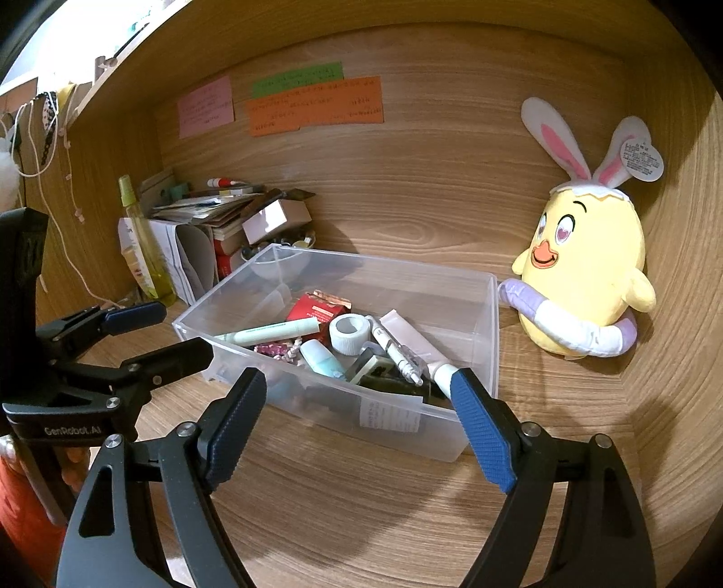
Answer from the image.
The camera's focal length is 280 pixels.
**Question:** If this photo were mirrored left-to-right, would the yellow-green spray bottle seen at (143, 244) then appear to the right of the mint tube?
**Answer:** yes

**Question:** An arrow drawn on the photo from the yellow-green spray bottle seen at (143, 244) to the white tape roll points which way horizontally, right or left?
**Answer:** right

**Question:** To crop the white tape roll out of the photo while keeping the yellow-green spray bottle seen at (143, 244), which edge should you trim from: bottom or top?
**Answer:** bottom

